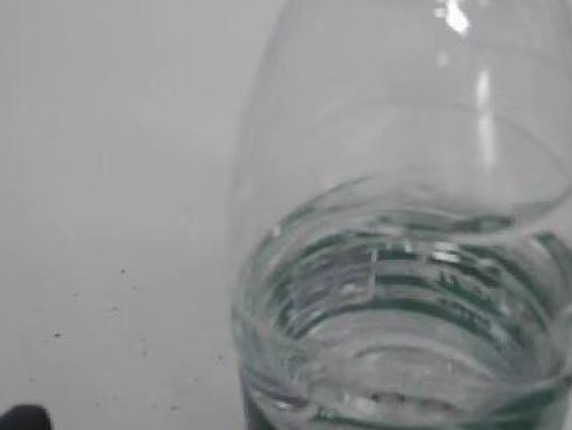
camera depth of point (x=107, y=273):
28.0 centimetres
range point (x=81, y=234) to point (x=292, y=406):
18.7 centimetres
point (x=448, y=49) distance from lens:
39.7 centimetres
sensor-to-point (x=543, y=78) distance:
36.9 centimetres
point (x=81, y=234) observed depth:
29.8 centimetres
point (x=292, y=406) depth (from camera):
12.9 centimetres
camera-to-point (x=0, y=403) distance:
23.6 centimetres
viewer distance to point (x=88, y=401):
23.5 centimetres
